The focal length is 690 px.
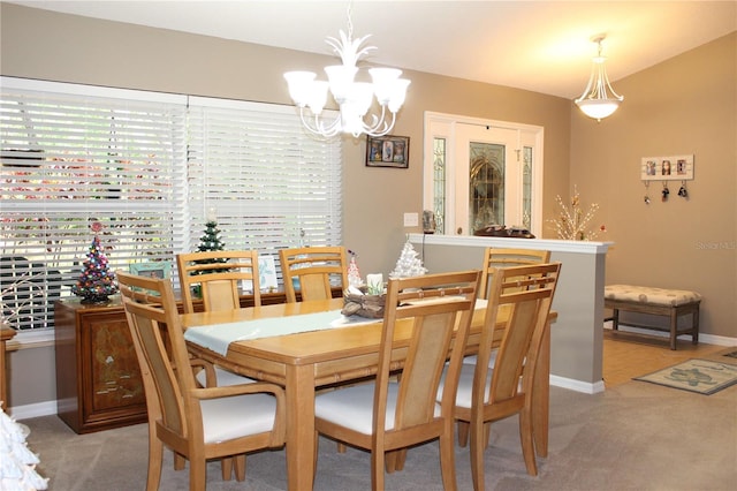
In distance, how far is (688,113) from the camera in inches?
251

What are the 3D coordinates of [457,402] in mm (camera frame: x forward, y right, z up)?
(2891, 376, -662)

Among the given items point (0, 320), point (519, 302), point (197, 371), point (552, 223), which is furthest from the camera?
point (552, 223)

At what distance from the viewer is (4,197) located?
3895 mm

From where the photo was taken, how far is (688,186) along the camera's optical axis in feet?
21.0

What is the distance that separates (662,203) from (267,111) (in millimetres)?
3939

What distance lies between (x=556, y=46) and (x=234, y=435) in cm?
439

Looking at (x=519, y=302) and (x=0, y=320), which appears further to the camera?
(x=519, y=302)

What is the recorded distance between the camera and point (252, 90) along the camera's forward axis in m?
4.86

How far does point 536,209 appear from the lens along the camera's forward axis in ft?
22.7

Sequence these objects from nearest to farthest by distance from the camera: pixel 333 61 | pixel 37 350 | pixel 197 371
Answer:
pixel 197 371 < pixel 37 350 < pixel 333 61

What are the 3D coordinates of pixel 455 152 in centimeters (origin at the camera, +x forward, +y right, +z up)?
(614, 78, 83)

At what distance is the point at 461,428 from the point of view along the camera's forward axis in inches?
143

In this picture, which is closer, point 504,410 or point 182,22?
point 504,410

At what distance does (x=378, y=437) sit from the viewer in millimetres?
2459

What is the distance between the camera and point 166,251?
179 inches

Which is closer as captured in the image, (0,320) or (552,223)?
(0,320)

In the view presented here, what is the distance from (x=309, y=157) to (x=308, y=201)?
0.33 meters

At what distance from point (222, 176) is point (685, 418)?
3334 millimetres

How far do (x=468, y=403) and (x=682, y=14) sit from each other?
4.05 meters

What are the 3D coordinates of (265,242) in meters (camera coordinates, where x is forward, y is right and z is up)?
(5.04, -0.76, 0.02)

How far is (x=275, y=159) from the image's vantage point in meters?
5.05

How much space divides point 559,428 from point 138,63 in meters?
3.37
